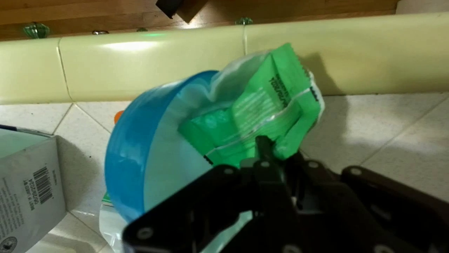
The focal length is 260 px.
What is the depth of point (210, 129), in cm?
17.4
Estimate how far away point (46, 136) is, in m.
0.24
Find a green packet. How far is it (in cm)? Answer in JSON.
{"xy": [276, 109], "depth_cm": 15.4}
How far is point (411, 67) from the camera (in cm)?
18.3
